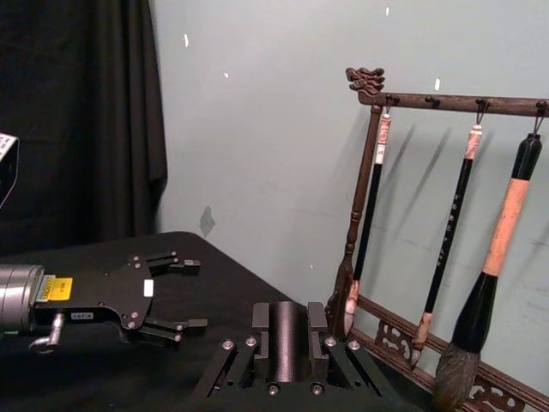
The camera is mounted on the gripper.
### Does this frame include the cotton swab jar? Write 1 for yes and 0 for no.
0

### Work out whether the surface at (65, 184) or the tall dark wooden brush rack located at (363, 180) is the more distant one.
surface at (65, 184)

